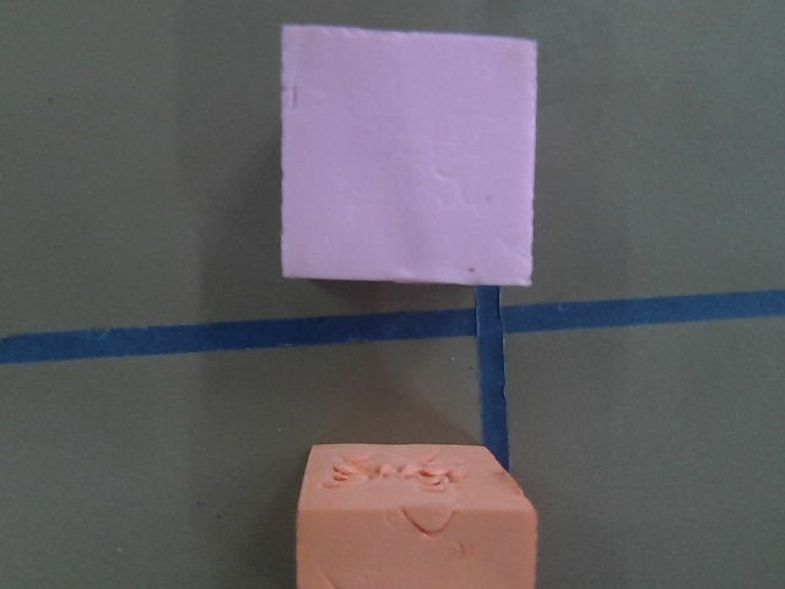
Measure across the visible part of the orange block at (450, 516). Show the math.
Real size ≈ 6.0 cm
Opposite edges: (298, 516), (536, 516)
Size in pixels = 536 - 298 = 238 px
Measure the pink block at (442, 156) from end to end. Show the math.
Real size ≈ 6.2 cm
Opposite edges: (283, 152), (534, 159)
Size in pixels = √((534 - 283)² + (159 - 152)²) = 251 px
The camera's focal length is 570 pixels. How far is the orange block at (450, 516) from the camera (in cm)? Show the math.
Distance = focal length · real size / size in pixels = 570 · 6.0 / 238 = 14.4 cm
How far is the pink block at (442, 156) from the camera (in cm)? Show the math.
Distance = focal length · real size / size in pixels = 570 · 6.2 / 251 = 14.1 cm
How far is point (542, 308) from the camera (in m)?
0.204
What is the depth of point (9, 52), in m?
0.185
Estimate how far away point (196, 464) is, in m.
0.196
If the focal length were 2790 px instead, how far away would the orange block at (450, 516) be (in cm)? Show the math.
Distance = focal length · real size / size in pixels = 2790 · 6.0 / 238 = 70.3 cm
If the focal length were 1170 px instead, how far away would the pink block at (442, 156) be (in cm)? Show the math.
Distance = focal length · real size / size in pixels = 1170 · 6.2 / 251 = 28.9 cm
